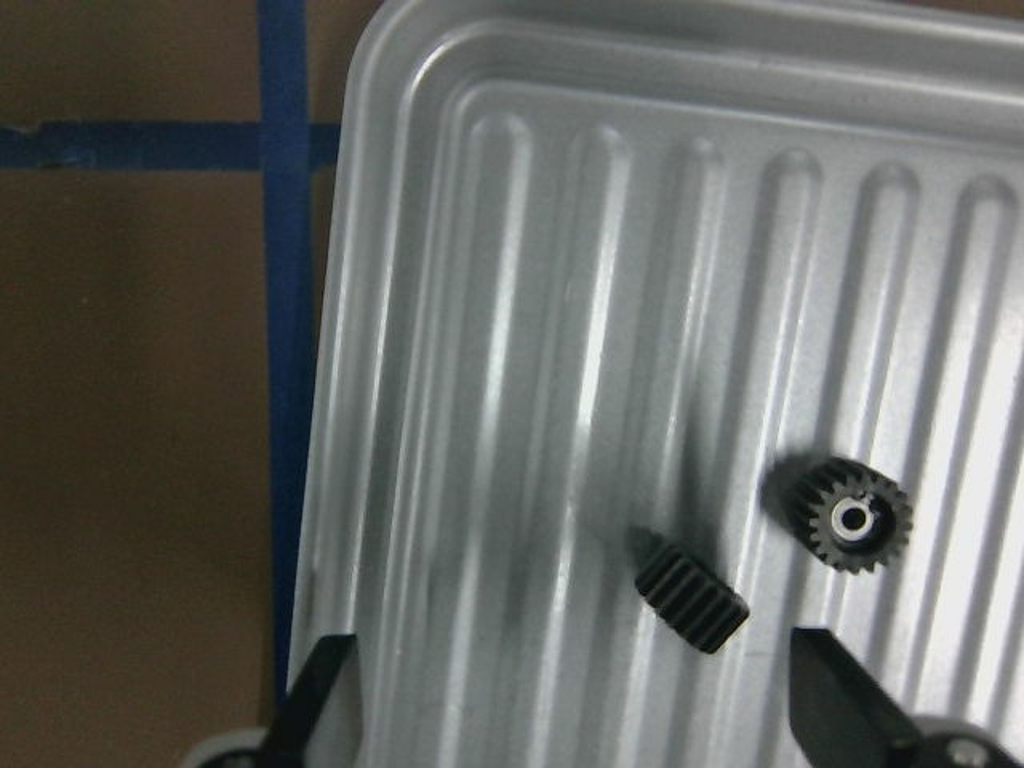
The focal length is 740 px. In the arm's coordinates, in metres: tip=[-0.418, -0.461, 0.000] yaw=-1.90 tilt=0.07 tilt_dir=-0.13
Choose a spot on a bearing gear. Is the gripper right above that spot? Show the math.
Bearing gear: at (852, 512)
Going straight down, the gripper lands at: (568, 642)
Error right in the picture ≈ 0.058 m
Error up in the picture ≈ 0.030 m
Picture right, in the arm's axes = (cos(yaw), sin(yaw)) = (cos(-1.90), sin(-1.90)) = (-0.323, -0.946)
Picture up, in the arm's axes = (-sin(yaw), cos(yaw)) = (0.946, -0.323)
Move = error right × picture right + error up × picture up = 0.058 × (-0.323, -0.946) + 0.030 × (0.946, -0.323) = (0.010, -0.065) m
New position = tip + move = (-0.418, -0.461) + (0.010, -0.065) = (-0.408, -0.526) m
Distance to move = √(0.010² + (-0.065)²) = 0.066 m
Lined up (within 0.02 m)? 0.066 ≥ 0.02, so no
